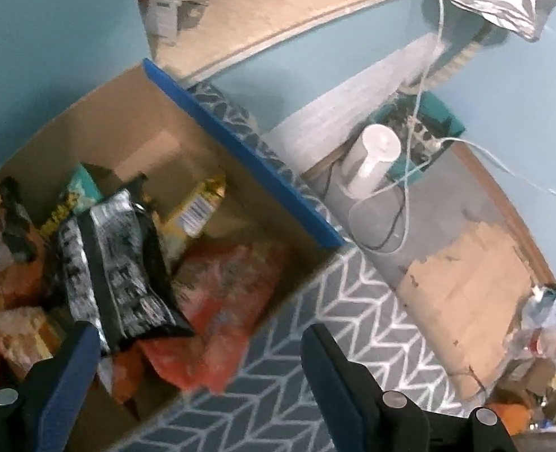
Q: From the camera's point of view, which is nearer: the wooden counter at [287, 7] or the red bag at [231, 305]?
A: The red bag.
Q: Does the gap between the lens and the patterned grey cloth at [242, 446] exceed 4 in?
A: Yes.
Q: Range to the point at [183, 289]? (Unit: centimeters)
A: 23.0 cm.
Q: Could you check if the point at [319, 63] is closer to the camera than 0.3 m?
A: No.
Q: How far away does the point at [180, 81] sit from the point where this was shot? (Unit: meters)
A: 0.345 m.
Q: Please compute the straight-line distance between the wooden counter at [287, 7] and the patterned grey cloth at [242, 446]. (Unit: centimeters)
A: 50.6 cm.
